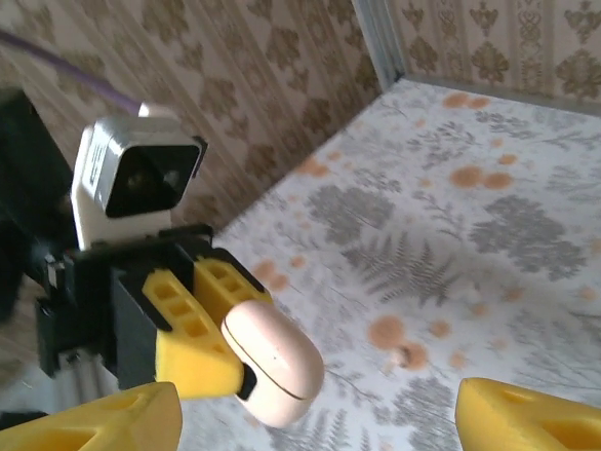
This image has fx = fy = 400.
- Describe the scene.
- A black gripper with yellow fingers and a small camera on top holds a smooth, pale pink rounded object over a surface printed with grey plants and orange spots. Beige patterned wallpaper covers the walls behind. Two more yellow fingertips show at the bottom corners of the view.
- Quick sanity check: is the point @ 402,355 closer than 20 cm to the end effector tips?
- no
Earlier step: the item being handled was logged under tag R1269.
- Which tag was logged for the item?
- R1269
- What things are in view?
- A black and yellow gripper with a small camera on it, a rounded pale pink object, a floral-patterned surface, patterned wallpaper and the yellow fingertips of the near gripper.
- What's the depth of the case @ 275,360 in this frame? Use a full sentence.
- Relative to the camera, the case @ 275,360 sits at a depth of 16.0 cm.
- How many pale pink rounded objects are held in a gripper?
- One
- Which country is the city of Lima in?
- Lima is in Peru.
